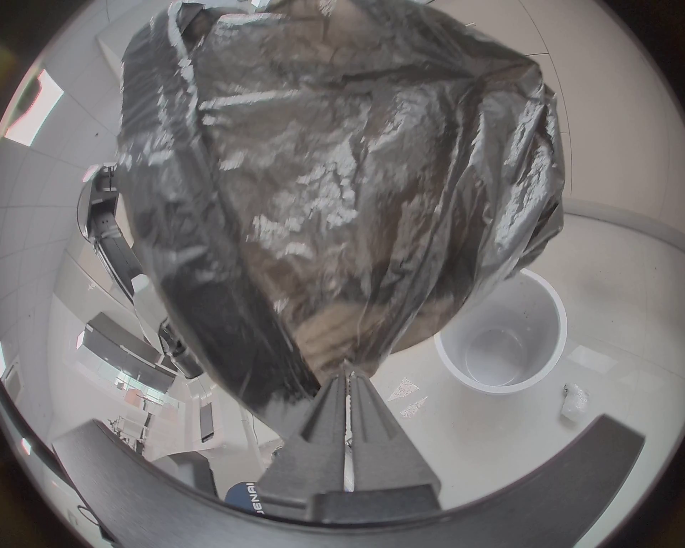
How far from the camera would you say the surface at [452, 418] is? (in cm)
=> 35.3 centimetres
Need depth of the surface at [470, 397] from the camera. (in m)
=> 0.358 metres
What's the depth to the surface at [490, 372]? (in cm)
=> 35.6 centimetres
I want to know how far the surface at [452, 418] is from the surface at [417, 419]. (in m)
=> 0.093 metres
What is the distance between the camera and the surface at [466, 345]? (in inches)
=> 17.4 inches
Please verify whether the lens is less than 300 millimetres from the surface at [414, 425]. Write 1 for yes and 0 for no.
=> 0
